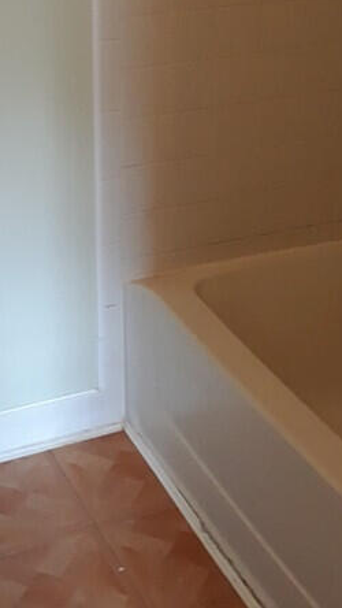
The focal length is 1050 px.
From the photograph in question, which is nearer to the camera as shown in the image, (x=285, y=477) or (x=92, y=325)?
(x=285, y=477)

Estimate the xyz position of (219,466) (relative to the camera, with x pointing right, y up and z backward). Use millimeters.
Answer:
(95, -320, -2159)

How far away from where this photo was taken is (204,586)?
2098 mm

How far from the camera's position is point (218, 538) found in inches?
87.0

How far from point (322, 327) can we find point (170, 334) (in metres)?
0.44

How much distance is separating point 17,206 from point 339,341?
0.83 m

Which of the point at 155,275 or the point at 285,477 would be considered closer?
the point at 285,477

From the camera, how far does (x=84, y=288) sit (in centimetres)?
239

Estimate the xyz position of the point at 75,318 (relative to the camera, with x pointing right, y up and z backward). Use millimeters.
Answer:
(-217, -32, -2417)

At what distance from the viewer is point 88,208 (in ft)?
7.57

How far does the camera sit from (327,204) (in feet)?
8.36

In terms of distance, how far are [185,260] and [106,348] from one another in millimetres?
275

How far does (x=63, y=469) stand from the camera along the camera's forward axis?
2423mm

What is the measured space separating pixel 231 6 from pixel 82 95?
14.8 inches

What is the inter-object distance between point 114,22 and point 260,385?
79 centimetres

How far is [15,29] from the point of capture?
2.06 m

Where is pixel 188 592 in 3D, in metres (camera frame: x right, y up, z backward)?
(0.03, -0.54, -2.09)

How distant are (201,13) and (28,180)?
514 millimetres

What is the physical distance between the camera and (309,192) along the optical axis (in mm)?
2511

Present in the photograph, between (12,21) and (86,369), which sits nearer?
(12,21)

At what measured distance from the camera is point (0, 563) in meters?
2.15
